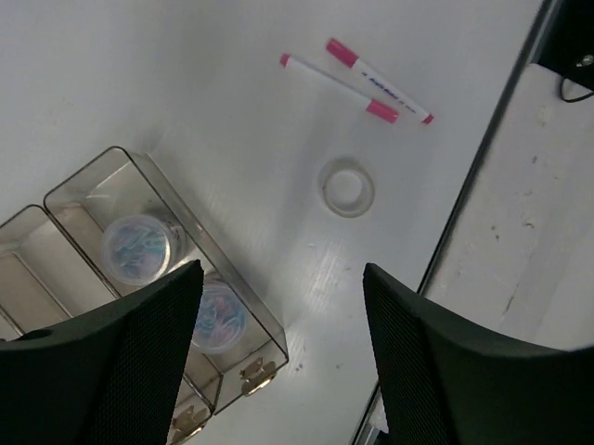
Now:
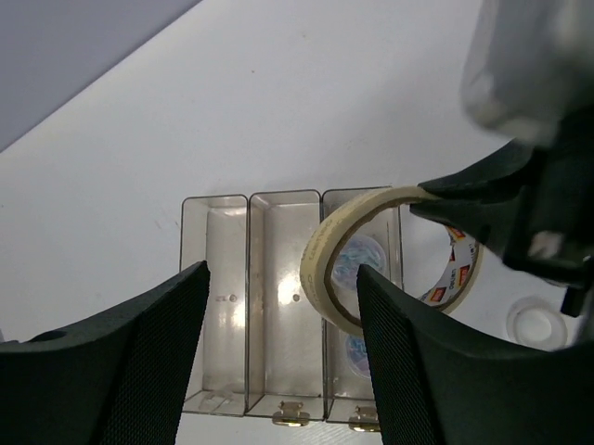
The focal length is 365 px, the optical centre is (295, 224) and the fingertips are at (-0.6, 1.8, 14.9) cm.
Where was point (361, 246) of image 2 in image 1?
[135, 226]
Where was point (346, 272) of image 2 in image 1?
[136, 264]
